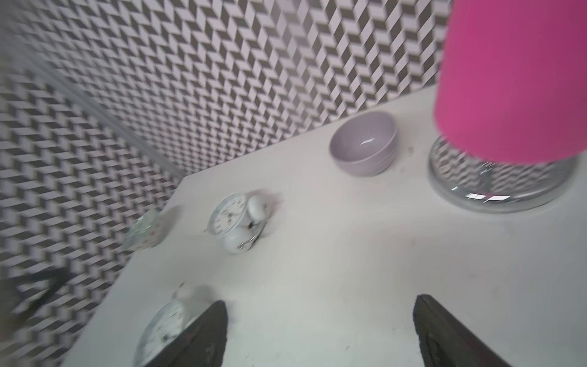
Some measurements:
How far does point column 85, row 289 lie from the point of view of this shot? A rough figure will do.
0.54 m
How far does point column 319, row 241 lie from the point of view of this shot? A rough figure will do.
0.32 m
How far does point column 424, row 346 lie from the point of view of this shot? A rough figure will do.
0.08 m
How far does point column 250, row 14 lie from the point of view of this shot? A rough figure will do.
0.40 m
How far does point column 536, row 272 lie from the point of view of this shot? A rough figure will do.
0.19 m
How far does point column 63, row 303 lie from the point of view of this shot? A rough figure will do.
0.50 m
